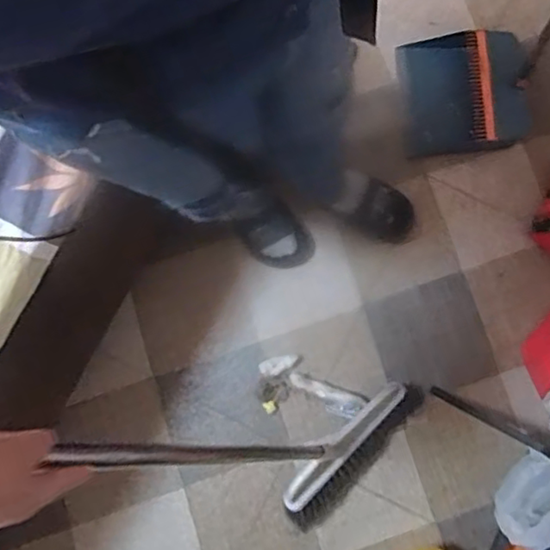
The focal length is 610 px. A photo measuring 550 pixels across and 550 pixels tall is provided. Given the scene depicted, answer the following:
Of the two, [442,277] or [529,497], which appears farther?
[442,277]

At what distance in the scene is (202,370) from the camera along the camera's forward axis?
1.260 meters

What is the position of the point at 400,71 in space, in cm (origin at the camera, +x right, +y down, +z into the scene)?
(27.1, -44.0, 126.2)

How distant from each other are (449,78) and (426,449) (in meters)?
0.748

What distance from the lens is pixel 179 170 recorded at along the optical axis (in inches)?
25.82

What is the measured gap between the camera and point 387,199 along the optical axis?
1251mm

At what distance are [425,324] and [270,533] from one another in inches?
19.07

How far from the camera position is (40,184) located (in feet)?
2.643

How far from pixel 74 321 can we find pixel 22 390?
0.448 feet

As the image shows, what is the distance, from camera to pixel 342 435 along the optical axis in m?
1.060

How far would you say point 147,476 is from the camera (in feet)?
4.088

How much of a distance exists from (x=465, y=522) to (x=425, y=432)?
0.596ft

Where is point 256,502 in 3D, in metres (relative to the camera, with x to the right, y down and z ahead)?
(-0.026, 0.422, 1.210)

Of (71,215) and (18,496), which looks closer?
(18,496)

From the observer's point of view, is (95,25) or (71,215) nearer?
(95,25)

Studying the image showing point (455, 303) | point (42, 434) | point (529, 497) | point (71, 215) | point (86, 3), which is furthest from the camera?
point (455, 303)

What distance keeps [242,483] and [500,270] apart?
644 millimetres

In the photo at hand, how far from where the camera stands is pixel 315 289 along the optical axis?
1.238 m

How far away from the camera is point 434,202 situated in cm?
122.8

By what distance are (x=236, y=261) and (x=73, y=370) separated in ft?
1.159

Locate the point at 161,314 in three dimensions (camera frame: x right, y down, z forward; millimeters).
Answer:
(-216, 73, 1280)

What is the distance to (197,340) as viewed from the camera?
127.1cm

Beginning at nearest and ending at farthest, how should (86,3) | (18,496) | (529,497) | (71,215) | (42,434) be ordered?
(86,3) → (18,496) → (42,434) → (71,215) → (529,497)
